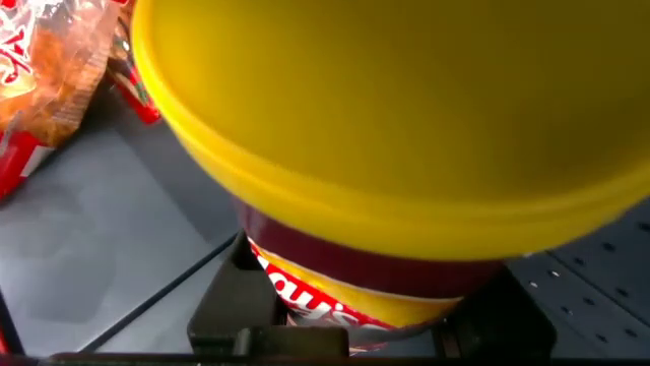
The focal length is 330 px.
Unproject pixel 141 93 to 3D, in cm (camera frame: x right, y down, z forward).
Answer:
(-17.5, -8.9, 31.9)

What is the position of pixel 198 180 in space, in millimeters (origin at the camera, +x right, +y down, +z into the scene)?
(-111, -5, 297)

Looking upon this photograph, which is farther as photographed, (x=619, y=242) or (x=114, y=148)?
(x=114, y=148)

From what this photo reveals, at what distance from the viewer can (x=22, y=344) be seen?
224 millimetres

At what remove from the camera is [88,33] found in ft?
0.836

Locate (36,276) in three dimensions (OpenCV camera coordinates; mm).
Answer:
(-214, 67, 249)

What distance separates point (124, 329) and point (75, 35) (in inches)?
8.76

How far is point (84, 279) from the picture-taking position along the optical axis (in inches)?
9.76

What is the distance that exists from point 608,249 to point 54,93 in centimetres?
40.4

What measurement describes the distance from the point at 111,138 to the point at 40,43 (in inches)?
3.72

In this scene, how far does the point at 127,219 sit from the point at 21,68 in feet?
0.455

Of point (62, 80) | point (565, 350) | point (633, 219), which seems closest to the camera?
point (633, 219)

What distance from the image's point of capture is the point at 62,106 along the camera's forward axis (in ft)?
0.942

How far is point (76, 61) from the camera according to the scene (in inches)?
10.51

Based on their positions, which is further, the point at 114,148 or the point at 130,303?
the point at 114,148

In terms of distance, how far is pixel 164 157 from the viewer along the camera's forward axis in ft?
1.020

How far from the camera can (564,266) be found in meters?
0.207

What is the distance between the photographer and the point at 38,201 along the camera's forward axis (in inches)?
11.15

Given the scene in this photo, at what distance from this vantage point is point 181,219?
276 mm

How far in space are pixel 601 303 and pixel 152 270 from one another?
0.301 m

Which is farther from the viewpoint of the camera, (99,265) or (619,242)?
(99,265)

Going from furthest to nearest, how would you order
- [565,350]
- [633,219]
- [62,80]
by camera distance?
[62,80]
[565,350]
[633,219]

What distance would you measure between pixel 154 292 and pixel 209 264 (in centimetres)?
4.2
